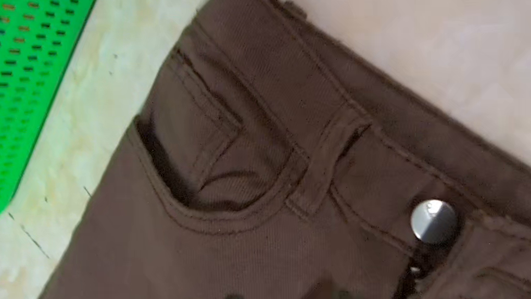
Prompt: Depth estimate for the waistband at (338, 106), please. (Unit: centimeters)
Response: 16.1 cm

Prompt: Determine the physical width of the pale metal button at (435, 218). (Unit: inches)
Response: 0.7 in

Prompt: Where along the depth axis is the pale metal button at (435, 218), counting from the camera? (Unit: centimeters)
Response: 13.9 cm

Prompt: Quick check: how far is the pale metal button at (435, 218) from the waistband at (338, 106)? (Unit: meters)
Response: 0.059 m

